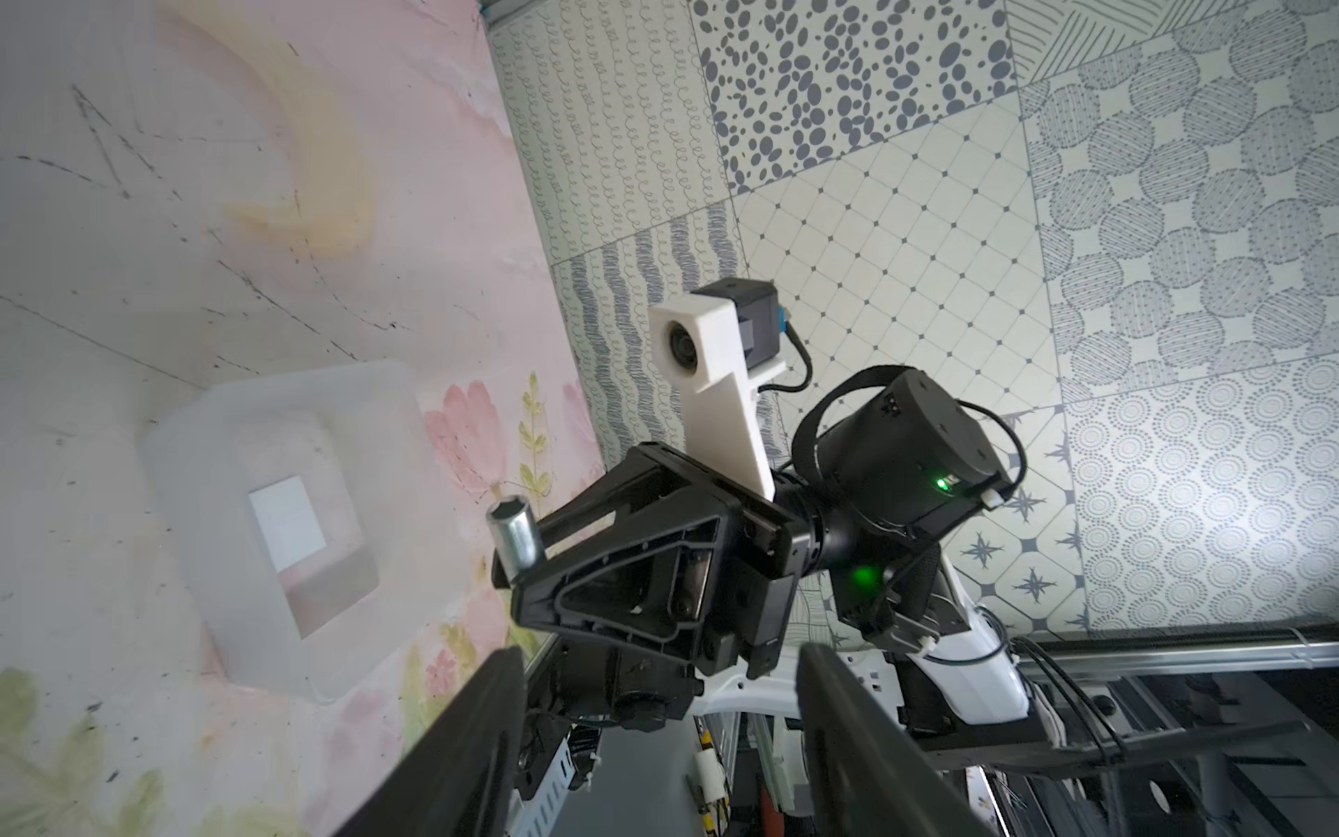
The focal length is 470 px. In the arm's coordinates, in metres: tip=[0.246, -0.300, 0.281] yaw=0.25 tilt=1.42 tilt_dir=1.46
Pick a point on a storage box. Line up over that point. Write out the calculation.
Storage box: pixel (210, 552)
Where the gripper would land: (15, 754)
Offset right in the image ≈ 0.007 m
Offset up in the image ≈ 0.072 m
Image right, in the arm's axes = (cos(yaw), sin(yaw)) = (cos(0.25), sin(0.25)) = (0.969, 0.247)
Image up, in the arm's axes = (-sin(yaw), cos(yaw)) = (-0.247, 0.969)
Move = offset right * image right + offset up * image up = 0.007 * (0.969, 0.247) + 0.072 * (-0.247, 0.969) = (-0.011, 0.071) m
Goal = tip + move = (0.246, -0.300) + (-0.011, 0.071) = (0.235, -0.229) m
Length of the move = sqrt((-0.011)^2 + 0.071^2) = 0.072 m
Already lined up (within 0.02 m)? 0.072 >= 0.02, so no
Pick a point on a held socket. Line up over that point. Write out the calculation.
Held socket: pixel (516, 536)
Where the gripper would land: (15, 754)
Offset right in the image ≈ 0.015 m
Offset up in the image ≈ 0.048 m
Image right, in the arm's axes = (cos(yaw), sin(yaw)) = (cos(0.25), sin(0.25)) = (0.969, 0.247)
Image up, in the arm's axes = (-sin(yaw), cos(yaw)) = (-0.247, 0.969)
Move = offset right * image right + offset up * image up = 0.015 * (0.969, 0.247) + 0.048 * (-0.247, 0.969) = (0.003, 0.050) m
Goal = tip + move = (0.246, -0.300) + (0.003, 0.050) = (0.249, -0.250) m
Length of the move = sqrt(0.003^2 + 0.050^2) = 0.050 m
Already lined up (within 0.02 m)? 0.050 >= 0.02, so no
